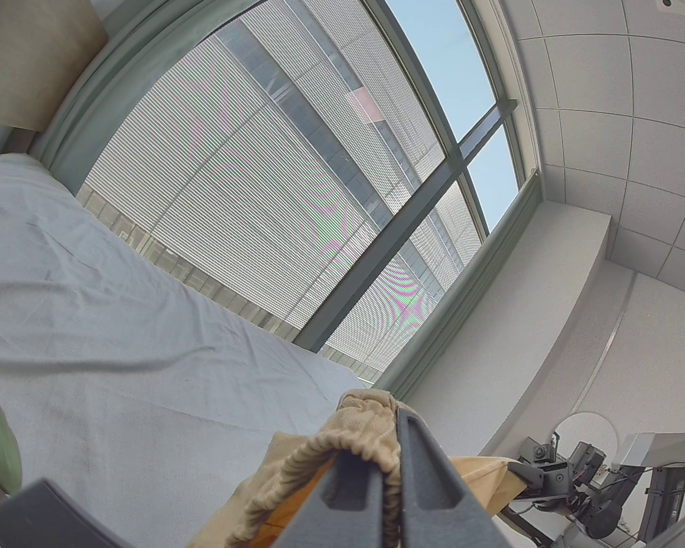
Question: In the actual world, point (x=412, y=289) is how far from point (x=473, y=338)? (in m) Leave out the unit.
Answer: 0.75

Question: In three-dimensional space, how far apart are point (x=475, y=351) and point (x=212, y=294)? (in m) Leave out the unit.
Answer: 1.96

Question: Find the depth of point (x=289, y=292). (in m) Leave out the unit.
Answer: 1.41

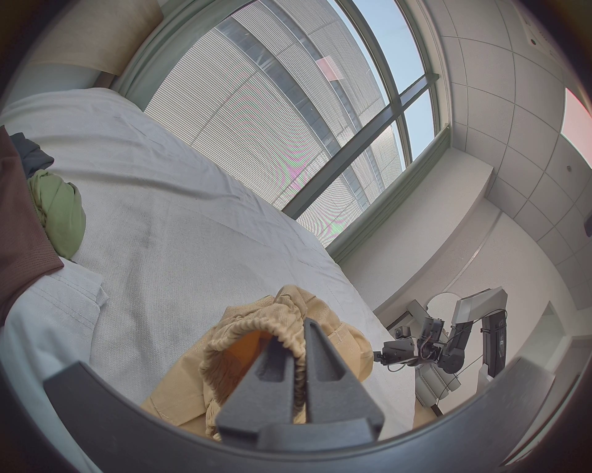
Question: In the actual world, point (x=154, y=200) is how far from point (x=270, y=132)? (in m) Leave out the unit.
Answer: 1.03

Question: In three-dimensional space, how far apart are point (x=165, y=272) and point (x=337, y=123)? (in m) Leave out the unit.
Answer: 1.55

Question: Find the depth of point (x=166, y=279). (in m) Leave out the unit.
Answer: 0.18

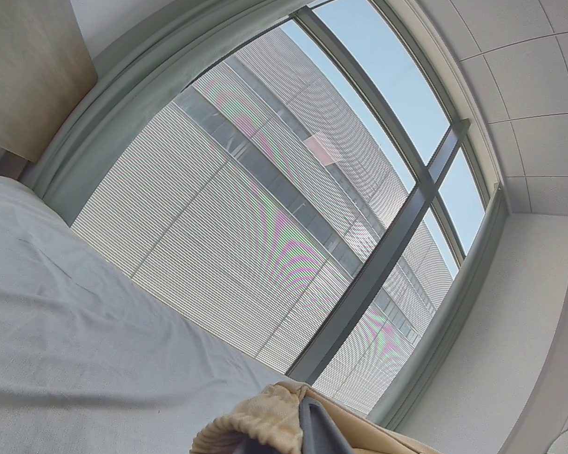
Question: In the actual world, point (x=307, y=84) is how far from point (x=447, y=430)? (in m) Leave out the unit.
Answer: 2.51

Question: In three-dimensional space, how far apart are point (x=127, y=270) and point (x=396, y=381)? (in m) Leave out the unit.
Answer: 1.81

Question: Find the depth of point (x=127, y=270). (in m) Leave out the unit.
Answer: 0.89

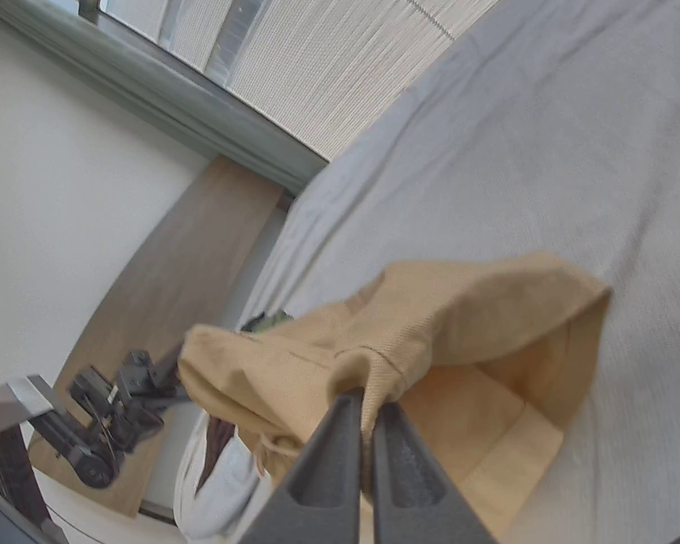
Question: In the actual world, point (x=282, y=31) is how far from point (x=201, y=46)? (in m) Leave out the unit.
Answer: 0.44

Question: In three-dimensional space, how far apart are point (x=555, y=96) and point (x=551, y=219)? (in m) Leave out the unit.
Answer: 0.18

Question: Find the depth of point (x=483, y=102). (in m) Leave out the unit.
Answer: 0.38

